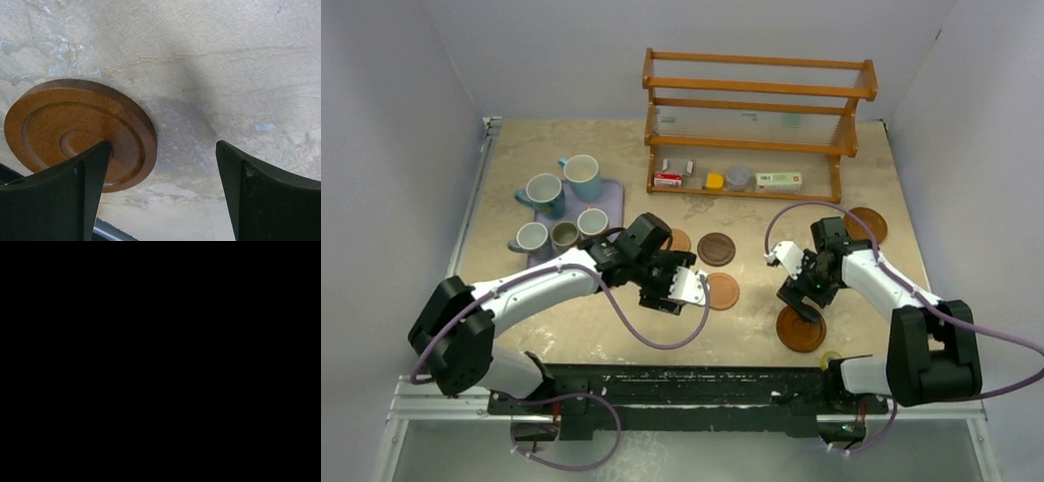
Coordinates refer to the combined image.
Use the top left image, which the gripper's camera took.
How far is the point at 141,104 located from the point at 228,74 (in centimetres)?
5.9

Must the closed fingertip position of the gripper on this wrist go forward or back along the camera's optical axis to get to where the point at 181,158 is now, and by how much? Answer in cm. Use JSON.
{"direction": "forward", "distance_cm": 1.9}

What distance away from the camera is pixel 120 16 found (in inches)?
3.99

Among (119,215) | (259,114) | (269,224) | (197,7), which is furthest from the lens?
(119,215)

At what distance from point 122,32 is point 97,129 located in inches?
2.63

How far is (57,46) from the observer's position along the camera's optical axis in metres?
0.11

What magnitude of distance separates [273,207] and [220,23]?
0.296 feet

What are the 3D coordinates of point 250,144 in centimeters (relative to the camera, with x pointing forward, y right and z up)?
(15.9, 7.0, -1.7)

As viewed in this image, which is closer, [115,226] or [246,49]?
[246,49]

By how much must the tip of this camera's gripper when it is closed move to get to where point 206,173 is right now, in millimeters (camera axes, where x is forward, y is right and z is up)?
(32, 41, -31)

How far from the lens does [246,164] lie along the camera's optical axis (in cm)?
9.6

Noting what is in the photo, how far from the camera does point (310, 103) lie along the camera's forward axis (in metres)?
0.14

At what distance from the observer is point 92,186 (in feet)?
0.37

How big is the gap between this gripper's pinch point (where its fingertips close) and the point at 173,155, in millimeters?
23

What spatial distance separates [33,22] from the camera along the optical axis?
10.2 centimetres

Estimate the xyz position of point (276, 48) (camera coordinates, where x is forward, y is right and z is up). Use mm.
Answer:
(112, 64, 43)

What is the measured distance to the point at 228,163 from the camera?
0.12 metres

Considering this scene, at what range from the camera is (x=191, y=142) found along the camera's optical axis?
0.16 meters

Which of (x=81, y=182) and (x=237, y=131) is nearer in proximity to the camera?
(x=81, y=182)

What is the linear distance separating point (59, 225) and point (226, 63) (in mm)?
118

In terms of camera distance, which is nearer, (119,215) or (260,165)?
(260,165)

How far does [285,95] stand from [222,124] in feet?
0.15

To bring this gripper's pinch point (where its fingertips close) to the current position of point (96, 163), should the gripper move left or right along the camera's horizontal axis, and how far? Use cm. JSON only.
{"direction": "left", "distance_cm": 4.1}

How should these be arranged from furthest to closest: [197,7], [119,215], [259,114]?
[119,215] > [259,114] > [197,7]

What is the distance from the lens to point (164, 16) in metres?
0.10

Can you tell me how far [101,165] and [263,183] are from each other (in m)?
0.10

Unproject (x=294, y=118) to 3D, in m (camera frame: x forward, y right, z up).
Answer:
(0.143, 0.095, 0.004)
